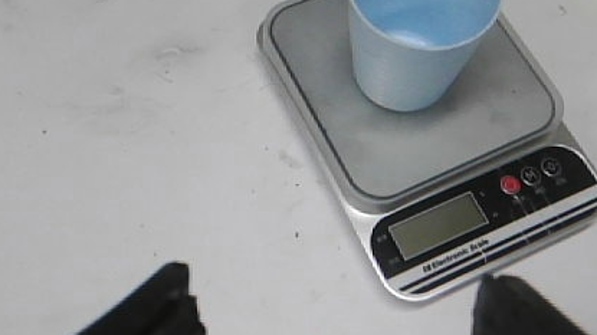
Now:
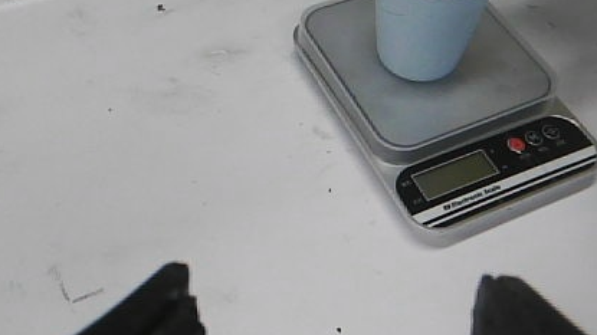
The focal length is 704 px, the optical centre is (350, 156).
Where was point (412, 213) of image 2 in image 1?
[387, 276]
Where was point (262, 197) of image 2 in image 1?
[220, 246]
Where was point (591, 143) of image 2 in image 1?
[596, 181]
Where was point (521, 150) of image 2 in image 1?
[515, 192]
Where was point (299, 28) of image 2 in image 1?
[264, 29]
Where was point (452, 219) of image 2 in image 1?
[432, 283]
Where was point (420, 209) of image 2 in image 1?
[397, 271]
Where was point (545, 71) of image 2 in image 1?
[550, 93]
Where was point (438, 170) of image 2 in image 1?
[418, 220]
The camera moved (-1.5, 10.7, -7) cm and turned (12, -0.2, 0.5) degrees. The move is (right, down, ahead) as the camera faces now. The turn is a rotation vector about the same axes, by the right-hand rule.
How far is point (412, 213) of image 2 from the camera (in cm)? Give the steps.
Match in image 1: (387, 276)
Lens distortion: small
Corrected for the turn = (387, 276) rotated by (-12, 0.2, -0.5) degrees = (394, 435)
Parallax in y = 435 - 213 = 222 px
Pixels from centre = 435 - 156 = 279 px
Depth = (focal length · move down - pixels from centre · move ahead) / parallax = (704 · 10.7 - 279 · (-7)) / 222 = (7532.8 - (-1953)) / 222 = 9485.8 / 222 = 42.7 cm
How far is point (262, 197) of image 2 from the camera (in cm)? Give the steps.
Match in image 1: (220, 246)
Lens distortion: small
Corrected for the turn = (220, 246) rotated by (-12, 0.2, -0.5) degrees = (217, 403)
Parallax in y = 403 - 197 = 206 px
Pixels from centre = 403 - 156 = 247 px
Depth = (focal length · move down - pixels from centre · move ahead) / parallax = (704 · 10.7 - 247 · (-7)) / 206 = (7532.8 - (-1729)) / 206 = 9261.8 / 206 = 45.0 cm
